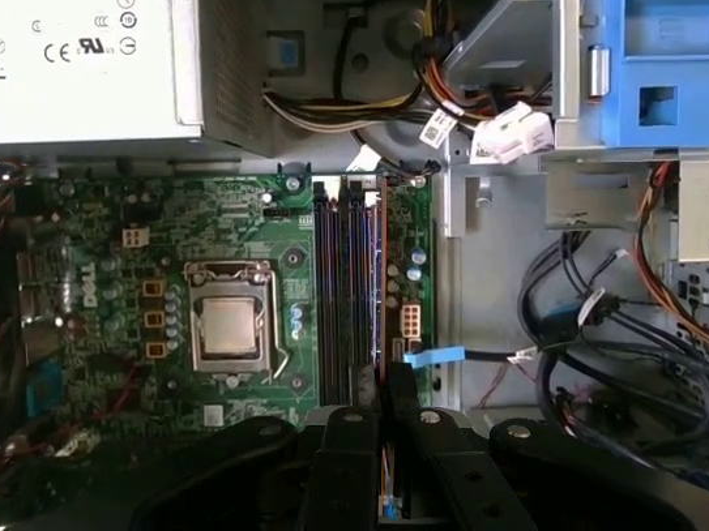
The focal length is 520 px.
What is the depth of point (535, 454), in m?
0.099
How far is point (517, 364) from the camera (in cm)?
29.5
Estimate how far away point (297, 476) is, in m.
0.106
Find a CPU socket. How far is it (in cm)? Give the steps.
Position in the image: (230, 292)
Opposite edges: (230, 261), (230, 372)
Span in the image = 372 - 261 = 111 px
Actual span ≈ 6.6 cm
Depth = focal length × actual span / span in the image = 520 × 6.6 / 111 = 30.9 cm
